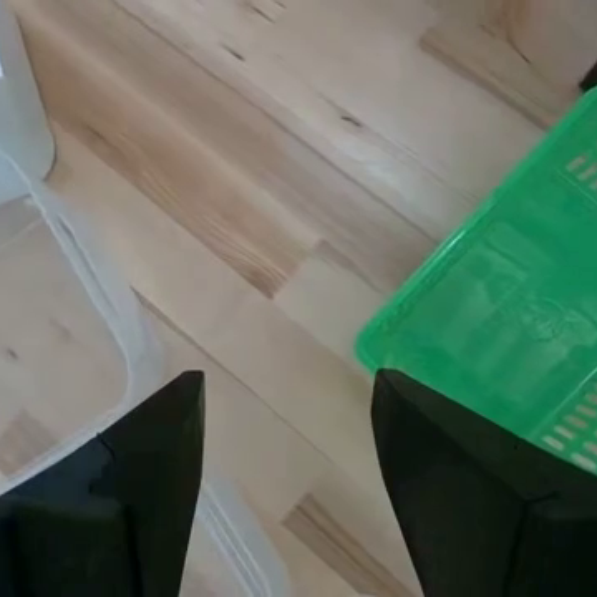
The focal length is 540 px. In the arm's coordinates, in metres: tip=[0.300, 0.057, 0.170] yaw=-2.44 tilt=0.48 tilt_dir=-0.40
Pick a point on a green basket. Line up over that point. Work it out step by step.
Green basket: at (574, 317)
Where the gripper would land: (342, 362)
Error right in the picture: about 0.114 m
Error up in the picture: about 0.024 m
Picture right, in the arm's axes = (cos(yaw), sin(yaw)) = (cos(-2.44), sin(-2.44)) = (-0.764, -0.645)
Picture up, in the arm's axes = (-sin(yaw), cos(yaw)) = (0.645, -0.764)
Move = error right * picture right + error up * picture up = 0.114 * (-0.764, -0.645) + 0.024 * (0.645, -0.764) = (-0.072, -0.092) m
Goal = tip + move = (0.300, 0.057) + (-0.072, -0.092) = (0.228, -0.035) m
Distance to move = sqrt((-0.072)^2 + (-0.092)^2) = 0.117 m
Lined up already (within 0.02 m)? 0.117 >= 0.02, so no
